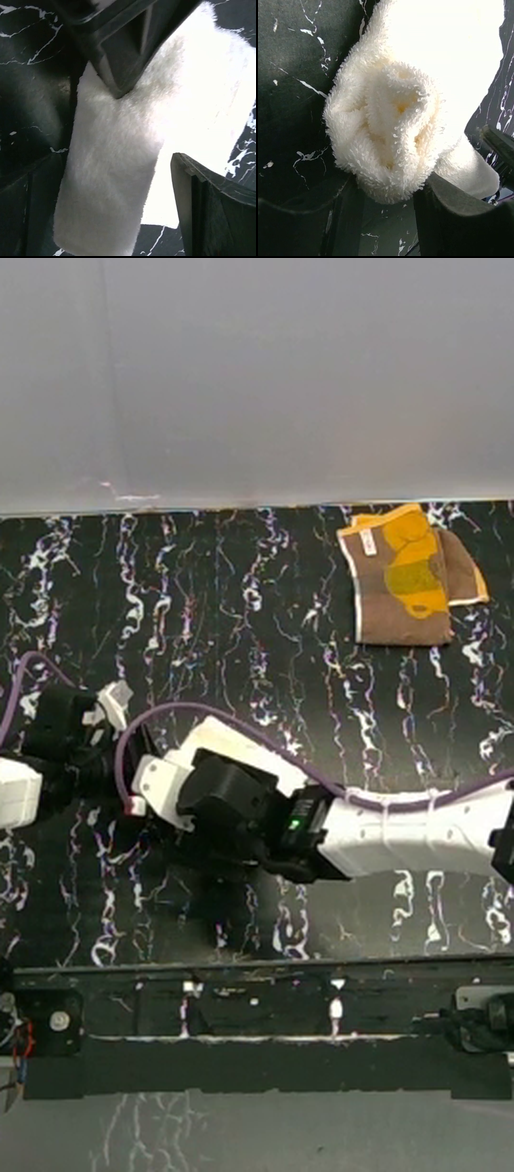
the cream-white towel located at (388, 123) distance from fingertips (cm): 5.0
